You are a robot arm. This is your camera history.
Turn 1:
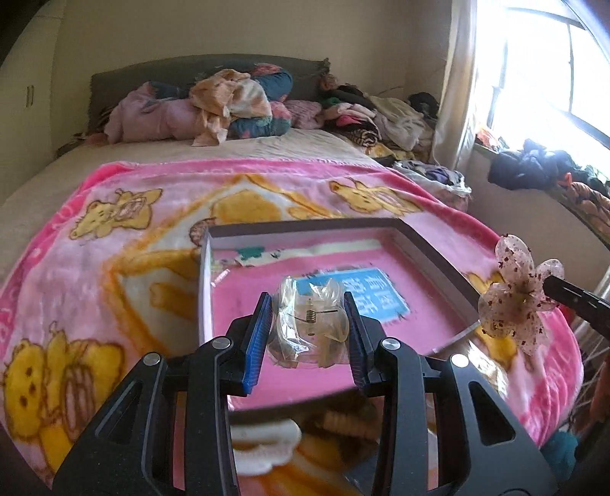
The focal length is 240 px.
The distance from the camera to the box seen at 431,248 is 0.31 m.
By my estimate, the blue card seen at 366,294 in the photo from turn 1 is 0.27 m from the camera.
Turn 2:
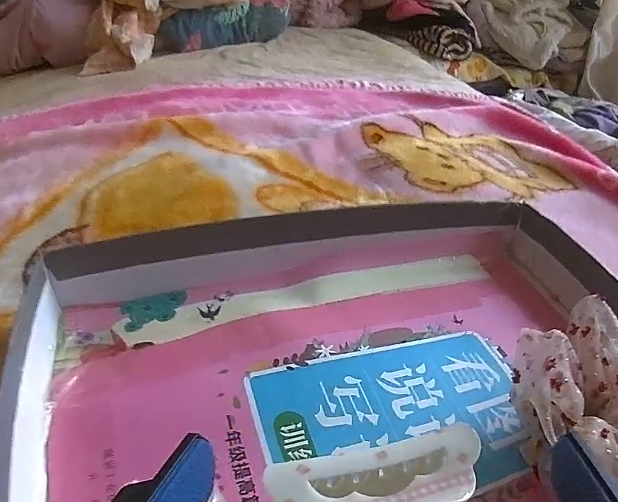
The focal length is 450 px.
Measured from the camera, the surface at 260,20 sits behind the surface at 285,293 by 0.77 m.
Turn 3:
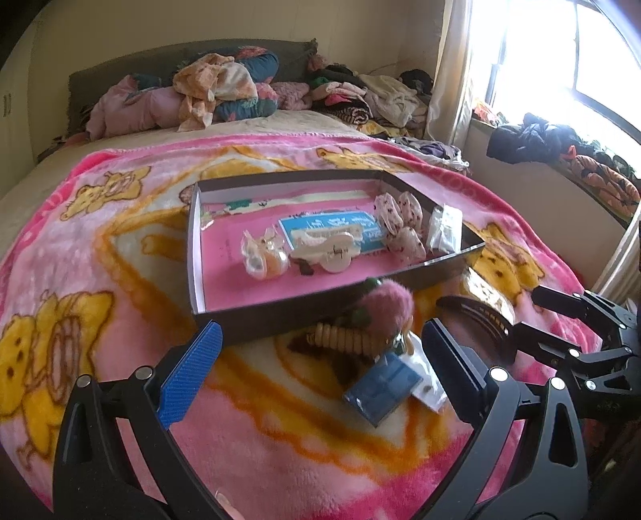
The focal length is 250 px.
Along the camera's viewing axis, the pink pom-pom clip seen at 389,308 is 0.15 m out.
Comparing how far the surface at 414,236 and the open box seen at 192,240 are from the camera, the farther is the surface at 414,236.
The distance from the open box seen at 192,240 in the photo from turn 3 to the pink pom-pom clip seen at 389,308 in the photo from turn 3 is 0.18 m.
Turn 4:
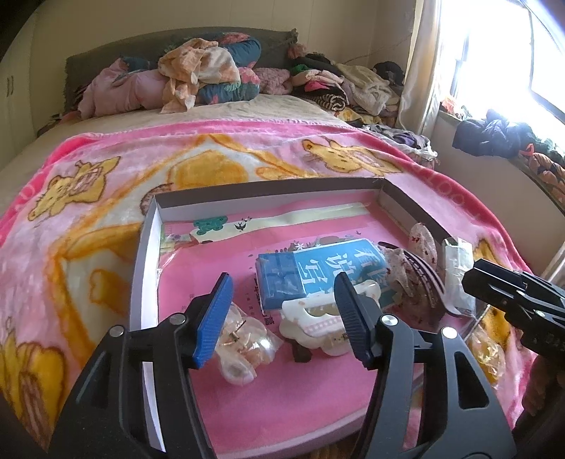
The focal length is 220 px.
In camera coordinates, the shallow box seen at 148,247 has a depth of 0.16 m.
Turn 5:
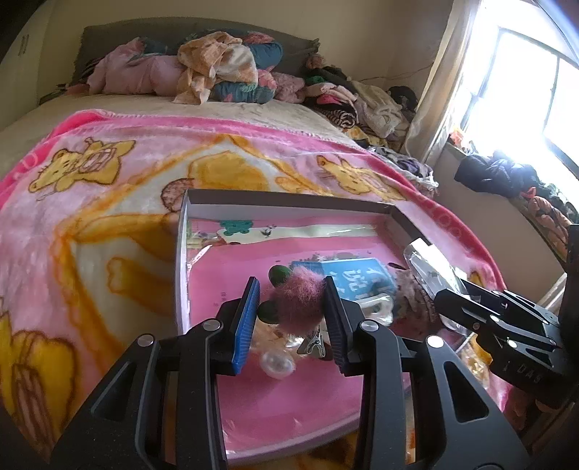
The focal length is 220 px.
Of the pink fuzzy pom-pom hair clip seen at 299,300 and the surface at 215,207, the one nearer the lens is the pink fuzzy pom-pom hair clip seen at 299,300.
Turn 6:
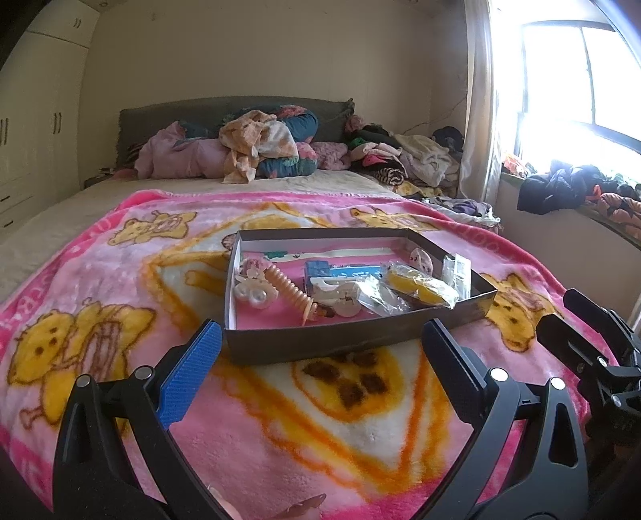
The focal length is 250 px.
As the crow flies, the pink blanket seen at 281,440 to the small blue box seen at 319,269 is 0.20 m.
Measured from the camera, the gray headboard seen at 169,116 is 1.57 m away.
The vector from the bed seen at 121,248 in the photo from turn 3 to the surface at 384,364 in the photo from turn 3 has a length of 0.29 m.
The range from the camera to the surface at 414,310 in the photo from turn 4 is 0.15 m.
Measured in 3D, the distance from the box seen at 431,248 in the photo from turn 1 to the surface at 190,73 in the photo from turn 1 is 2.00 m.
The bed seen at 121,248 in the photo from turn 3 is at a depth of 0.22 m.
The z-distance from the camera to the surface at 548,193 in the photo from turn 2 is 0.40 m.
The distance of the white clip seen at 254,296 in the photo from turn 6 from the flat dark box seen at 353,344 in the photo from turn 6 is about 0.11 m.
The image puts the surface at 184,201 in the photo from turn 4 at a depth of 0.21 m.
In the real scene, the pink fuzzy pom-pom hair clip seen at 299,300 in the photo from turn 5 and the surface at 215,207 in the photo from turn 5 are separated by 0.16 m, point to point.
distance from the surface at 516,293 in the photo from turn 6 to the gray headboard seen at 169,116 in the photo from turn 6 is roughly 2.40 m
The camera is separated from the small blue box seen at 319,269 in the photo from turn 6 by 0.30 m.
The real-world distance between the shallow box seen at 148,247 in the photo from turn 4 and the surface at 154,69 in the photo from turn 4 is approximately 1.15 m.
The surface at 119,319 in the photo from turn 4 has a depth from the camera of 0.12 m.
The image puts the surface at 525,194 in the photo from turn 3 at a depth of 1.15 m.
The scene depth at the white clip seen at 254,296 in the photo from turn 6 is 0.25 m.
